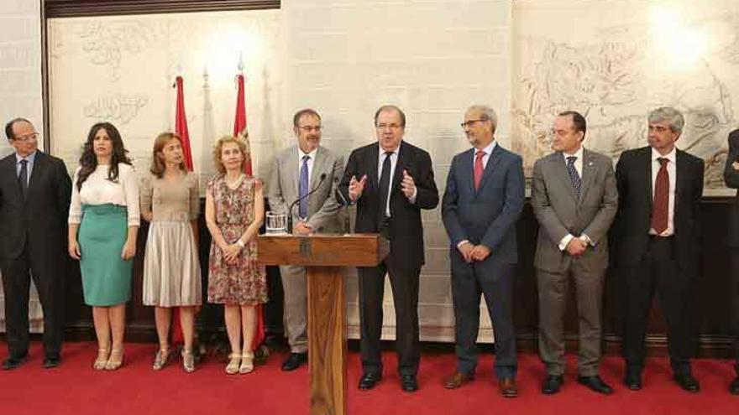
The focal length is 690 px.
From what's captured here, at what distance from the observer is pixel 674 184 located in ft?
12.9

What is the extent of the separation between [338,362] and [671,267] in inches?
86.6

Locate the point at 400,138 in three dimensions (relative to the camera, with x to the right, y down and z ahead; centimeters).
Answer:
(18, -40, 406)

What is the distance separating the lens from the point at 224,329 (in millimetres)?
5008

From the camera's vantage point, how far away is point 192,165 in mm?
4922

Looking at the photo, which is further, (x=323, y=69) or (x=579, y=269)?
(x=323, y=69)

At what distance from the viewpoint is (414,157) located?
407cm

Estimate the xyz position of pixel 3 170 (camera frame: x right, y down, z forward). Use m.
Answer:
(-2.42, -0.24, 4.58)

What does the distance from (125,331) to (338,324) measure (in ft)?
9.72

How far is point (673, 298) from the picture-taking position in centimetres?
394

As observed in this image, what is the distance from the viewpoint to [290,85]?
483cm

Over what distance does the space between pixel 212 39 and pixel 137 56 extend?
0.58 meters

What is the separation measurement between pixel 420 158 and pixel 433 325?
1.36m

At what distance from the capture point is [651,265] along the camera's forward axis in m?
3.93

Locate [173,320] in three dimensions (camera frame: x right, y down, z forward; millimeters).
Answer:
(-1354, 783, 4789)

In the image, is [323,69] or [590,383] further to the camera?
[323,69]

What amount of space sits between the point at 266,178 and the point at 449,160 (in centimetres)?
133

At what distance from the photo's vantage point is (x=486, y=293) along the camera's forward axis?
3951mm

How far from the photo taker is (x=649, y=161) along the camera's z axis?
3955 millimetres

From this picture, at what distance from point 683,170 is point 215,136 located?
3140 millimetres

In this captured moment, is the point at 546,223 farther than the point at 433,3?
No
